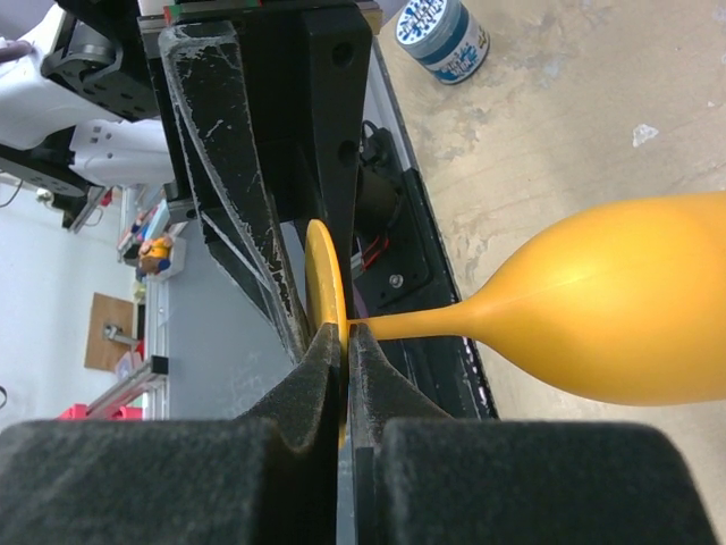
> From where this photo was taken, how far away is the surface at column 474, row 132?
Maybe 0.471 meters.
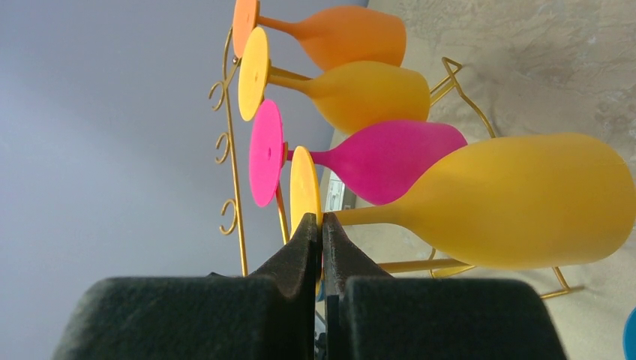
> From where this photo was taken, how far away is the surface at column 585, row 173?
Maybe 0.155 meters.
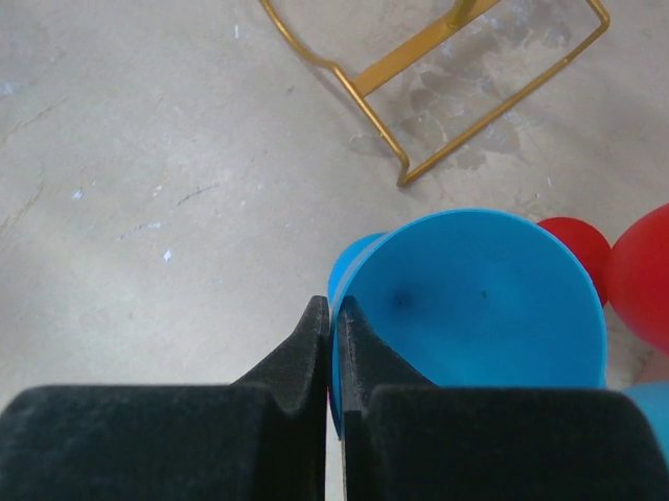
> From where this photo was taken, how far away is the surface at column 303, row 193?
Maybe 0.303 meters.
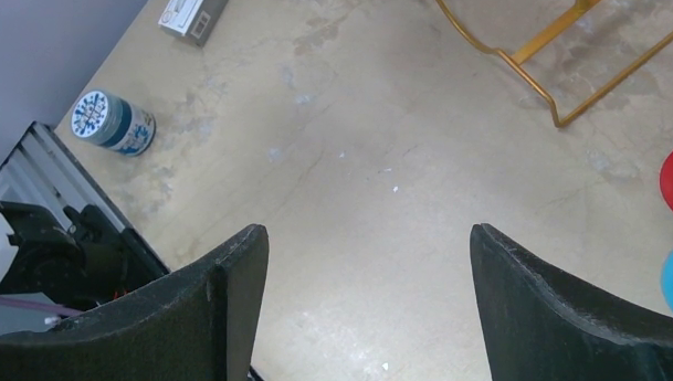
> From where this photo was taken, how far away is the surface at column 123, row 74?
Maybe 0.682 meters.
